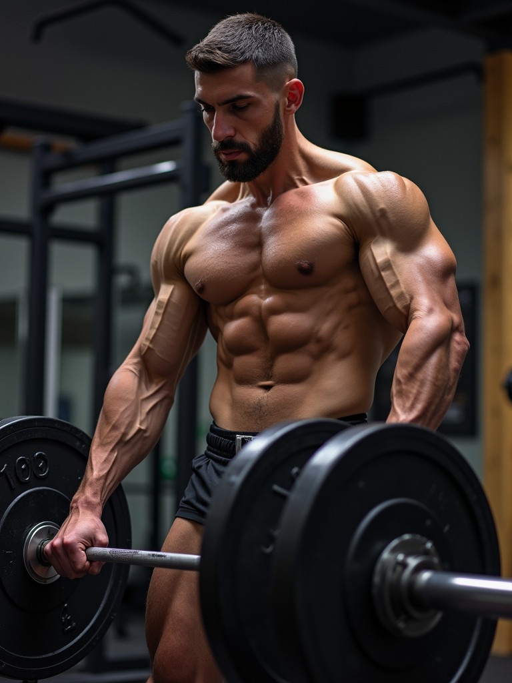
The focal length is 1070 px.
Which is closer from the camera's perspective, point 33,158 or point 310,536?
point 310,536

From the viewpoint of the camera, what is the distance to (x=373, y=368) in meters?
2.12

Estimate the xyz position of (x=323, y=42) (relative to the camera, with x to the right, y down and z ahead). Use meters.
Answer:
(0.45, -2.02, 7.25)

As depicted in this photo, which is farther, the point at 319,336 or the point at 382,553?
the point at 319,336

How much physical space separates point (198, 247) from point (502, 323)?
3.21 m

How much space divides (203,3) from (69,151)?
261 centimetres

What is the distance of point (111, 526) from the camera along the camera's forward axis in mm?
2322

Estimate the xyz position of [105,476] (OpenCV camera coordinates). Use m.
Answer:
(-0.32, 0.28, 2.25)

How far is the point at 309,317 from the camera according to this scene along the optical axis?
82.5 inches

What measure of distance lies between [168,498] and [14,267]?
5.75 feet

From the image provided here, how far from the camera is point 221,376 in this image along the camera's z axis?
90.0 inches

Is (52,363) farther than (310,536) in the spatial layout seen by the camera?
Yes

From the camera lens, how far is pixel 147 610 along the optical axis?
2.23 m

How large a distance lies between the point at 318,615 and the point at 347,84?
21.0 ft

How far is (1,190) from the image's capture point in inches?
240

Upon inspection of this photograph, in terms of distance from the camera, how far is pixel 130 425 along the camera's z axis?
2.31 metres

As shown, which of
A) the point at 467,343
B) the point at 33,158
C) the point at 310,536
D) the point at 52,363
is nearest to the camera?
the point at 310,536

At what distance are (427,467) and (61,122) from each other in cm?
323

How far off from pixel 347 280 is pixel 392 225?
0.17m

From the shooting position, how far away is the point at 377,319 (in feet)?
6.93

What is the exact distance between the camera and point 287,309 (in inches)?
83.4

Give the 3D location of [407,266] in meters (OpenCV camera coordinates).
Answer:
(0.27, -0.14, 1.94)

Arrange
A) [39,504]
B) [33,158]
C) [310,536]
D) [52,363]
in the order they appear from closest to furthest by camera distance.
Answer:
[310,536] < [39,504] < [33,158] < [52,363]
